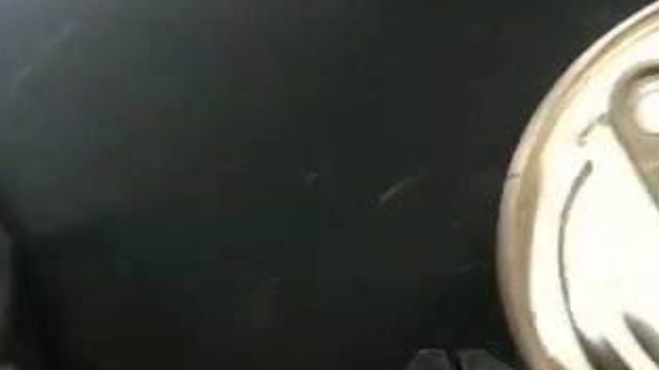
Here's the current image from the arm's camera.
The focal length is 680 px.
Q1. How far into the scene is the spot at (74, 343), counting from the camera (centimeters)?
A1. ~23.1 cm

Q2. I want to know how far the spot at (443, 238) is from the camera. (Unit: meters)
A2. ~0.198 m

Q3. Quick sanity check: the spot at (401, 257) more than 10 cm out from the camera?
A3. yep

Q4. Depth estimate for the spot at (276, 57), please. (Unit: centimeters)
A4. ~21.9 cm

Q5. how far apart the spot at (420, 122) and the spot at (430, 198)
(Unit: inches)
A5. ~0.9 in

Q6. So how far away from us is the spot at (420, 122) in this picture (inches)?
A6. ~8.0 in

